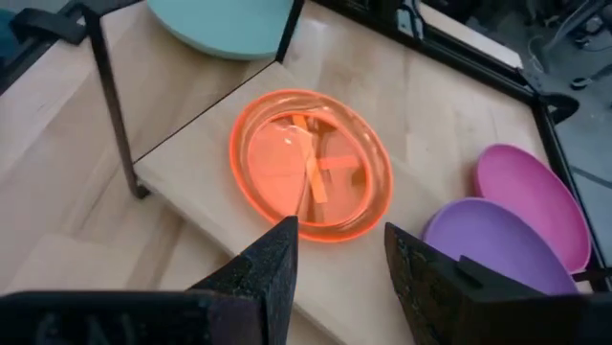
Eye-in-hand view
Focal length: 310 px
Q1. Tell me the gap between the fingertips and the orange plate near column 310, row 163. I need it in cm.
A1. roughly 18.6 centimeters

